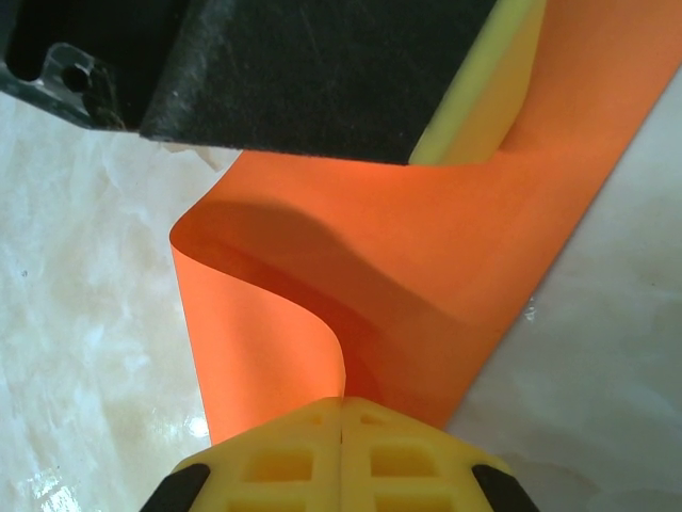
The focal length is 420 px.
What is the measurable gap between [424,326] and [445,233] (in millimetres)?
23

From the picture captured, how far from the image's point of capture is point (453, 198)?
0.328ft

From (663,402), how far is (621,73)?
0.066 metres

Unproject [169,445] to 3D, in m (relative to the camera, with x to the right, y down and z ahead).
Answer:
(-0.059, 0.064, 0.143)

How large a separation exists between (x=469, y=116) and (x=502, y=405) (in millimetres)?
64

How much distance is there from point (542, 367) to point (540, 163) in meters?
0.044

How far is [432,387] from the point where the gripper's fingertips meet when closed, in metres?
0.022

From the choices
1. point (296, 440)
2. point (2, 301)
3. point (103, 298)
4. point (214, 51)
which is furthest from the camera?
point (2, 301)

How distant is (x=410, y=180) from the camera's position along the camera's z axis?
4.15 inches

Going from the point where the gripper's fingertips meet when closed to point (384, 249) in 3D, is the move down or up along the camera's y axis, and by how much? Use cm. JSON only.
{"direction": "up", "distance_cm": 3.8}

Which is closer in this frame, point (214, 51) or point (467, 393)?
point (214, 51)

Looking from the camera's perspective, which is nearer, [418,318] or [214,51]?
[214,51]

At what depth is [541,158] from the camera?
9.1cm

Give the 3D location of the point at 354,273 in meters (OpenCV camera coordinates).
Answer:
(0.003, 0.003, 0.111)

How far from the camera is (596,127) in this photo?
87mm

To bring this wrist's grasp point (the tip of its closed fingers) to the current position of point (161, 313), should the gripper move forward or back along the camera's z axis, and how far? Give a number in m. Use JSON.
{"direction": "forward", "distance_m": 0.058}

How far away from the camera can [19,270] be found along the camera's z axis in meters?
0.207

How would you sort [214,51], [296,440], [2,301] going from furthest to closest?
1. [2,301]
2. [296,440]
3. [214,51]

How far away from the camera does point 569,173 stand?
8.8 cm

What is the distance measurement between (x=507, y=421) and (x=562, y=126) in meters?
0.065

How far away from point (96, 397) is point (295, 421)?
0.421 feet

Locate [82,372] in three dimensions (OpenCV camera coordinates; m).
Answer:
(-0.108, 0.047, 0.172)

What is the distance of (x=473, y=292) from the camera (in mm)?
97

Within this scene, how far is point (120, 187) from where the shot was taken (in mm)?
171

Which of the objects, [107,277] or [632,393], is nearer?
[632,393]

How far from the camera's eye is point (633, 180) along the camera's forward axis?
85mm

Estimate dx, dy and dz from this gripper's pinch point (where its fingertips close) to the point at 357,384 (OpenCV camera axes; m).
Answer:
(0.003, -0.004, 0.013)
